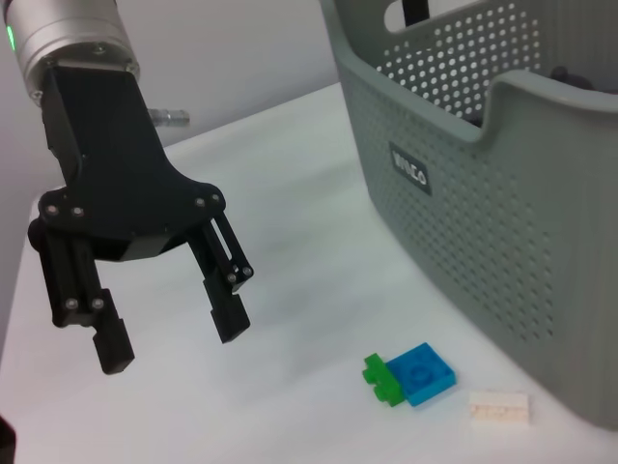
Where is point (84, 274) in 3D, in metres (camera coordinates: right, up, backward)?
(-0.105, -0.018, -0.269)

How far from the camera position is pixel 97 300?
26.7 cm

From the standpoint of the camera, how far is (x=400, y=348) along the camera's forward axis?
38.6cm

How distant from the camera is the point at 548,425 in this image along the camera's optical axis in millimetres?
316

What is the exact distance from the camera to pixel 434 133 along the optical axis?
0.309 meters

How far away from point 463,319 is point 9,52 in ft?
1.955

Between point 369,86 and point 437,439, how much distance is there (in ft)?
0.706

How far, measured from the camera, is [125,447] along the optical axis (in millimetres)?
382

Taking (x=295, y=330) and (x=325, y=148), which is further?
(x=325, y=148)

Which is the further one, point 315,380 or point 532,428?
point 315,380

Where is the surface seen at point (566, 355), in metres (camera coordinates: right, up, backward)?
(0.123, -0.058, -0.288)

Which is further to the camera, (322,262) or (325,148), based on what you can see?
(325,148)

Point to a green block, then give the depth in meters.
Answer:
(383, 378), 0.354 meters

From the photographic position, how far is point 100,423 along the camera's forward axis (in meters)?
0.404

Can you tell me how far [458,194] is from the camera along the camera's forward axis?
316mm

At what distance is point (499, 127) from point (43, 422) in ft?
1.204

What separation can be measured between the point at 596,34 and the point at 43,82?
0.447 metres

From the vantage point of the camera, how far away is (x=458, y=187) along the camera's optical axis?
1.024 feet
